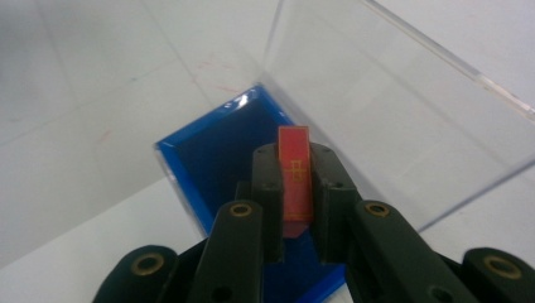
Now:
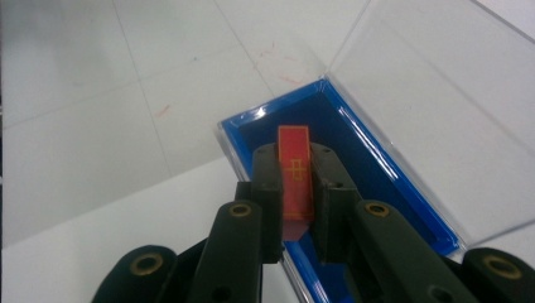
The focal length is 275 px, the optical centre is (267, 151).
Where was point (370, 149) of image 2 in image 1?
hidden
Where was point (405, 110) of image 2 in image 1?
[345, 106]
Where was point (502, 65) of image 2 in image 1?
[437, 48]
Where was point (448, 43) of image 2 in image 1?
[384, 32]
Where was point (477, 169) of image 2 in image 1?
[416, 157]
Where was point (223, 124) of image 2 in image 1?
[160, 144]
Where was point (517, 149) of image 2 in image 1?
[454, 132]
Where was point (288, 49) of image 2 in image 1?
[226, 58]
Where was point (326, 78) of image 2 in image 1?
[260, 84]
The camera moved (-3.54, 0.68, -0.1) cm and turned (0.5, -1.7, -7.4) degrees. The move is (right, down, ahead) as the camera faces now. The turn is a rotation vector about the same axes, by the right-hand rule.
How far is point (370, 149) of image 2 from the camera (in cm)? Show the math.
In image 1: hidden, so can't triangulate
Estimated depth ≈ 16.9 cm
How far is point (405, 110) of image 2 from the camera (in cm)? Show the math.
In image 1: (345, 106)
Lens distortion: small
Corrected for the turn = (345, 106) rotated by (-0.5, 1.7, 7.4) degrees = (359, 119)
Disparity in x = 359 - 405 = -46 px
Pixels from centre = 359 - 267 = 92 px
Depth = (focal length * move right - pixels from centre * move ahead) / disparity = (275 * (-3.54) - 92 * (-0.1)) / (-46) = (-973.5 - (-9.2)) / (-46) = -964.3 / (-46) = 21.0 cm
